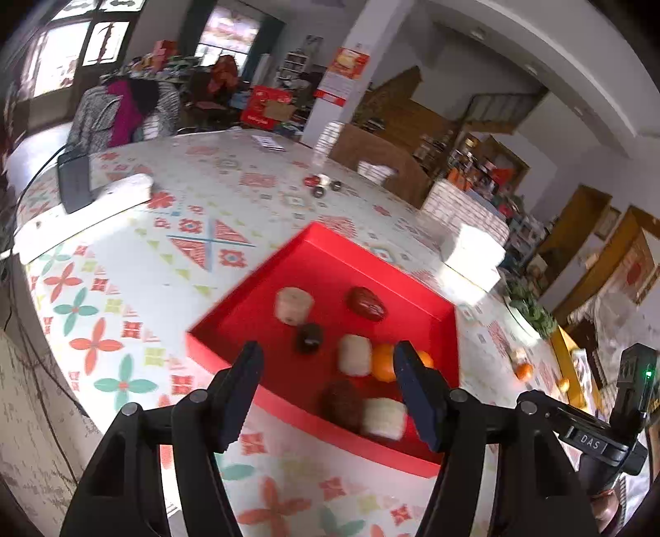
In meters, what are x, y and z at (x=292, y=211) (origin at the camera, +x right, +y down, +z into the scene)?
(-0.061, -0.109, 0.405)

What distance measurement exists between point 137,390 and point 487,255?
635 millimetres

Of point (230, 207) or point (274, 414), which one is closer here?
point (274, 414)

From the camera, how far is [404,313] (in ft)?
1.042

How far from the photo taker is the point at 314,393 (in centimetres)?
19.1

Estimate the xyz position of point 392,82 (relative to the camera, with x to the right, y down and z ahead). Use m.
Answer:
(0.970, -3.019, 2.970)

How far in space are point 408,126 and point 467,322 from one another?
13.141ft

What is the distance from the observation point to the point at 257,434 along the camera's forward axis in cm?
15.1

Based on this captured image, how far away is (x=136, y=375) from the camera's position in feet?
0.452

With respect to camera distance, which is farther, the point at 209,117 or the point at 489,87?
the point at 489,87

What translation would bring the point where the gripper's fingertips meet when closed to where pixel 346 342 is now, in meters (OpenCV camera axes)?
(0.015, 0.021, 0.086)

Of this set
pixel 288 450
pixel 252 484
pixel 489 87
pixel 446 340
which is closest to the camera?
pixel 252 484

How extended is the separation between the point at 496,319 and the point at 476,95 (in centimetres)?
500.8

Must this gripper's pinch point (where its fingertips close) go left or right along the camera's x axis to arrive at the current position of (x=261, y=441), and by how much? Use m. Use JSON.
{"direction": "left", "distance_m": 0.047}

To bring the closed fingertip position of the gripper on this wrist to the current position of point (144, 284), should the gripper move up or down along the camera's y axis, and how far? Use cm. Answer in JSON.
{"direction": "up", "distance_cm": 2.9}

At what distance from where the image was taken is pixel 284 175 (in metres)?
0.519

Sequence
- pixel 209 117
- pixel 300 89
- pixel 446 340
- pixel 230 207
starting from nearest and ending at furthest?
pixel 446 340, pixel 230 207, pixel 300 89, pixel 209 117

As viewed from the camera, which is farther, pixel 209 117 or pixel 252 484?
pixel 209 117

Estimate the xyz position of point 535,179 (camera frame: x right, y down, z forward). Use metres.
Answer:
(3.831, -1.846, 3.284)

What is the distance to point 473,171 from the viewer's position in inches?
98.60

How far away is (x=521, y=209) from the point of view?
346.7cm

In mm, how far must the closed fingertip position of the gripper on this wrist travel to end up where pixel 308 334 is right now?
82

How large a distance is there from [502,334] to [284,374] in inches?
16.97

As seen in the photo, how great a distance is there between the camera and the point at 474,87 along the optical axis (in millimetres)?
3110

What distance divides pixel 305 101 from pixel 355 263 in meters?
2.722

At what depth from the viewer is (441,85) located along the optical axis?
3.361 m

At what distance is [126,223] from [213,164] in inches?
10.15
